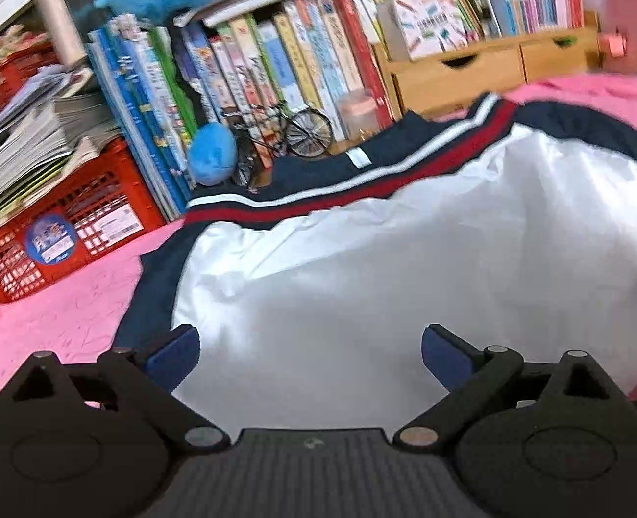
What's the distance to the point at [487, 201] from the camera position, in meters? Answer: 0.218 m
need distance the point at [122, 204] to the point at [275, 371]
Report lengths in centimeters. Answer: 37.4 cm
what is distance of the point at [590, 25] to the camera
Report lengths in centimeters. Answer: 44.4 cm
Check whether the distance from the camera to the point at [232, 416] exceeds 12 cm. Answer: yes
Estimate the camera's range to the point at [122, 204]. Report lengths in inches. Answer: 17.1 in
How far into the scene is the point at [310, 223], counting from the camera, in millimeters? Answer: 245 mm
